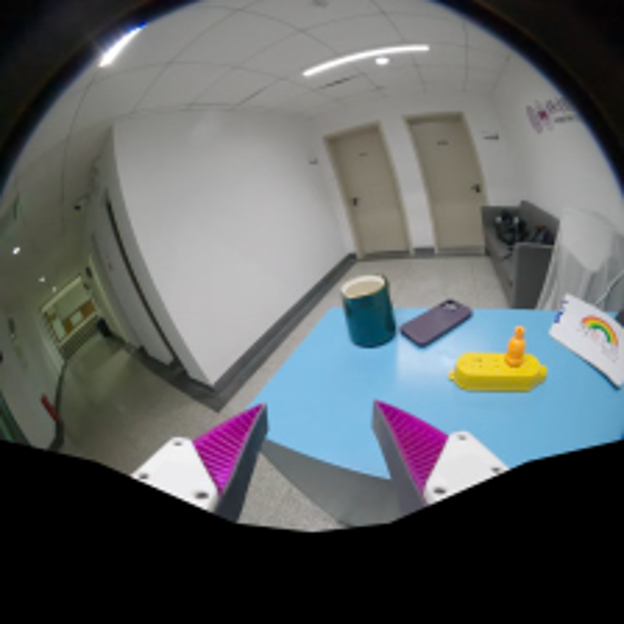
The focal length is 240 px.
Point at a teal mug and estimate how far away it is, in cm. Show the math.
Position in the image: (366, 307)
Edges: (347, 315), (391, 308)
Apparent size = √((391 − 347)² + (315 − 308)²) = 45 px
Actual size ≈ 8.5 cm
Depth = focal length × actual size / apparent size = 240 × 8.5 / 45 = 45.3 cm
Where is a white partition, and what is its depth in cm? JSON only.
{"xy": [196, 238], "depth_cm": 171.2}
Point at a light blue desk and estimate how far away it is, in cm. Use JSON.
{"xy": [419, 391], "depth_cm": 34.0}
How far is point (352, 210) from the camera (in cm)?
362.2
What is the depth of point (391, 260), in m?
3.43
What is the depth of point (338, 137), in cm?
308.4
